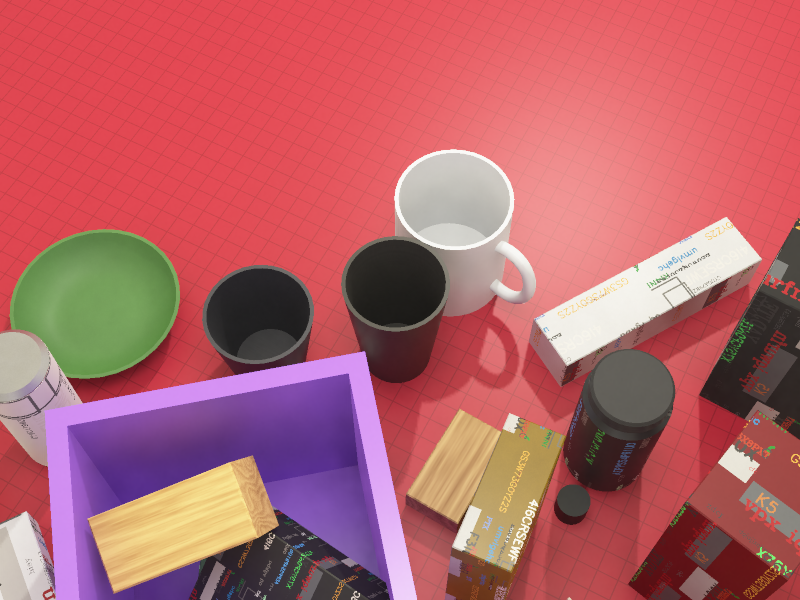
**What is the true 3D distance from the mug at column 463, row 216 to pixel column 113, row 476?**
approximately 35.4 cm

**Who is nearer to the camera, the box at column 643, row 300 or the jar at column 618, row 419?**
the jar

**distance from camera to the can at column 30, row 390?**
approximately 74.4 cm

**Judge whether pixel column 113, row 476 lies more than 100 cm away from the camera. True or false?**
false

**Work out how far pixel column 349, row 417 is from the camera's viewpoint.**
approximately 76.9 cm

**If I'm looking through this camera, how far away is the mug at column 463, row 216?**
approximately 94.0 cm

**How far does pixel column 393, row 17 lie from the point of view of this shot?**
approximately 106.5 cm

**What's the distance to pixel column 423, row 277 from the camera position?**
approximately 84.3 cm

